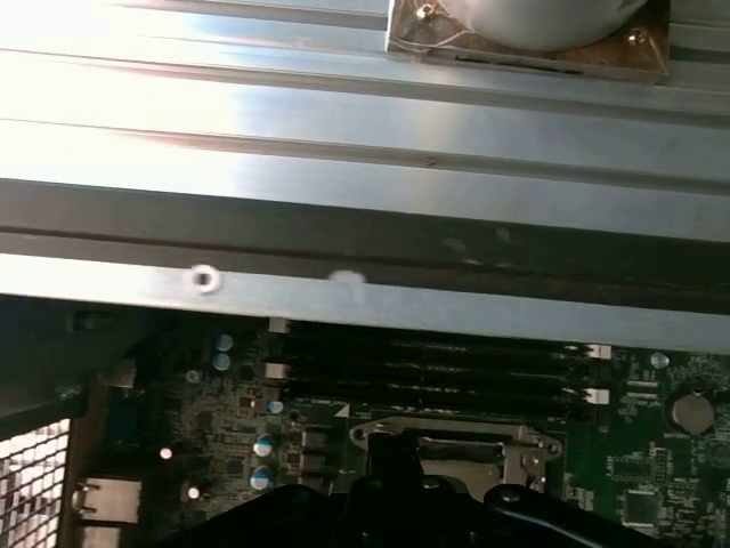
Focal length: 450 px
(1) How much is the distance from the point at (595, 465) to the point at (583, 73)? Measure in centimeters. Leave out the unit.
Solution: 21.4
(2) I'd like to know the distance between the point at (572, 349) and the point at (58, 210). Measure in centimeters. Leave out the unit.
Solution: 21.3
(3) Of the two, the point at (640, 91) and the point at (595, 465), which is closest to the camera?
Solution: point at (595, 465)
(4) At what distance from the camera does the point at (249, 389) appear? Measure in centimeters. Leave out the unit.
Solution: 21.6
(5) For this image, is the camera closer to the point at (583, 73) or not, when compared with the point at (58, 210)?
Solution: no
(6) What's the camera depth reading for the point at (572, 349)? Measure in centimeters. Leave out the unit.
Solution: 21.7
